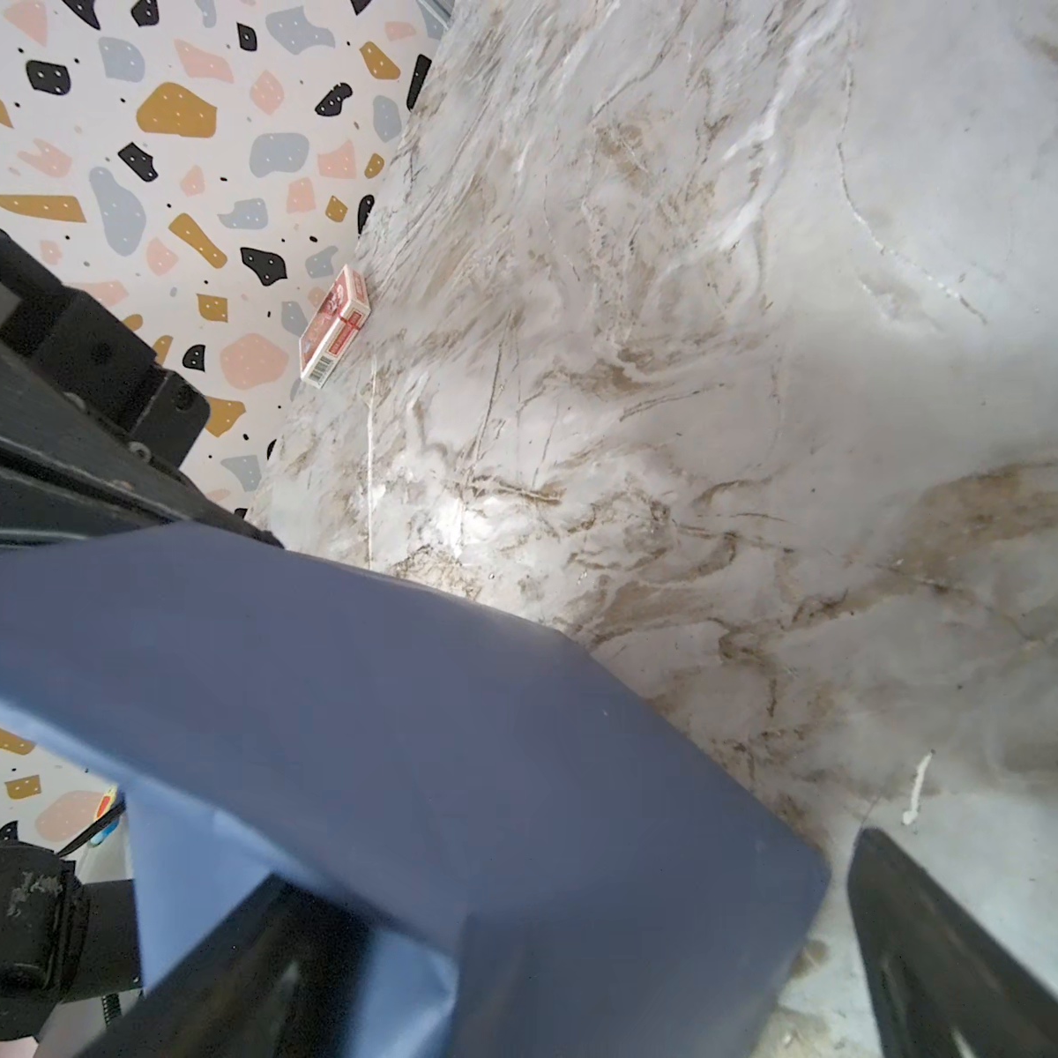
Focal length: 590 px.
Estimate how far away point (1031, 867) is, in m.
0.138
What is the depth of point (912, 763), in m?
0.160
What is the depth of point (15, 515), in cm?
12.5
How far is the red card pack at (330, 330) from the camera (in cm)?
50.6
